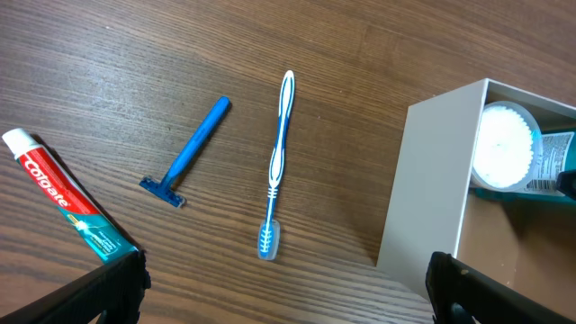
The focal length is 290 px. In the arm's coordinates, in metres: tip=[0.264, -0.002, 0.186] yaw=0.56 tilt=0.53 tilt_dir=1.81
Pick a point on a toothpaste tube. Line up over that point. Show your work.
Toothpaste tube: at (68, 207)
Going straight down, the gripper lands at: (249, 206)
Offset right in the image ~ -0.153 m
Offset up in the image ~ 0.001 m
Image right, in the arm's axes = (cos(yaw), sin(yaw)) = (cos(0.56), sin(0.56)) = (0.847, 0.531)
Image up, in the arm's axes = (-sin(yaw), cos(yaw)) = (-0.531, 0.847)
Move = offset right * image right + offset up * image up = -0.153 * (0.847, 0.531) + 0.001 * (-0.531, 0.847) = (-0.130, -0.080) m
New position = tip + move = (0.264, -0.002) + (-0.130, -0.080) = (0.134, -0.082) m
Distance to move = sqrt((-0.130)**2 + (-0.080)**2) = 0.153 m
Lined up before moving (within 0.02 m)? 0.153 >= 0.02, so no
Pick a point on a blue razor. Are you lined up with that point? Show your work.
Blue razor: at (192, 146)
Going straight down, the gripper lands at: (249, 206)
Offset right in the image ~ -0.054 m
Offset up in the image ~ 0.056 m
Image right, in the arm's axes = (cos(yaw), sin(yaw)) = (cos(0.56), sin(0.56)) = (0.847, 0.531)
Image up, in the arm's axes = (-sin(yaw), cos(yaw)) = (-0.531, 0.847)
Move = offset right * image right + offset up * image up = -0.054 * (0.847, 0.531) + 0.056 * (-0.531, 0.847) = (-0.075, 0.019) m
New position = tip + move = (0.264, -0.002) + (-0.075, 0.019) = (0.189, 0.017) m
Distance to move = sqrt((-0.075)**2 + 0.019**2) = 0.077 m
Lined up (within 0.02 m)? 0.077 >= 0.02, so no
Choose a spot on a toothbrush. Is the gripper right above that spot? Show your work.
Toothbrush: at (276, 162)
Going straight down, the gripper lands at: (249, 206)
Offset right in the image ~ 0.025 m
Offset up in the image ~ 0.043 m
Image right, in the arm's axes = (cos(yaw), sin(yaw)) = (cos(0.56), sin(0.56)) = (0.847, 0.531)
Image up, in the arm's axes = (-sin(yaw), cos(yaw)) = (-0.531, 0.847)
Move = offset right * image right + offset up * image up = 0.025 * (0.847, 0.531) + 0.043 * (-0.531, 0.847) = (-0.002, 0.050) m
New position = tip + move = (0.264, -0.002) + (-0.002, 0.050) = (0.262, 0.048) m
Distance to move = sqrt((-0.002)**2 + 0.050**2) = 0.050 m
Lined up (within 0.02 m)? 0.050 >= 0.02, so no
